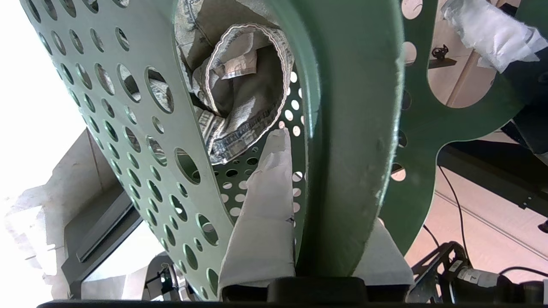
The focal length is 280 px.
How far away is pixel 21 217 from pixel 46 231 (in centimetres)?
4.9

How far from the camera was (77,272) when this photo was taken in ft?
1.247

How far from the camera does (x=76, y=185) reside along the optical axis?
0.532 meters

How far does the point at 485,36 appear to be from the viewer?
0.165 meters

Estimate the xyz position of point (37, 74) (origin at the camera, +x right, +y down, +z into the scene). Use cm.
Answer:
(-37.0, -13.0, 43.4)

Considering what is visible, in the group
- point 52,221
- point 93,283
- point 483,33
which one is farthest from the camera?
point 52,221

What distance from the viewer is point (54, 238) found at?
21.34 inches

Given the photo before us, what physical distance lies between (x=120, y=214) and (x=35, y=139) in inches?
9.98

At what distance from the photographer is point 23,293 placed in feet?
1.841

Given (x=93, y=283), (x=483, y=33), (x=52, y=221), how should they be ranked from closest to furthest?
1. (x=483, y=33)
2. (x=93, y=283)
3. (x=52, y=221)

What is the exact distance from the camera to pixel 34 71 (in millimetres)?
429

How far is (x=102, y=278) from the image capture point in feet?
1.255

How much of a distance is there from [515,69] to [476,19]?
4.5 centimetres

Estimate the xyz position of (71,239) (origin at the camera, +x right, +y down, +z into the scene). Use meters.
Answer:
(-0.332, 0.137, 0.453)

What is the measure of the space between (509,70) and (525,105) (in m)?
0.032

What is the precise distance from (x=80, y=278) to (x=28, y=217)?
23.8 centimetres

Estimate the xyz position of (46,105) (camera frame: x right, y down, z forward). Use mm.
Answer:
(-381, -87, 462)

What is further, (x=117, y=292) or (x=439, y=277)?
(x=439, y=277)

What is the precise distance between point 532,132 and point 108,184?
25.12 inches

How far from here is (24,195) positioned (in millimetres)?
492

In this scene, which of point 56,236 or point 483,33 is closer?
point 483,33

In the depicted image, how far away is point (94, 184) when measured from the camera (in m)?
0.550
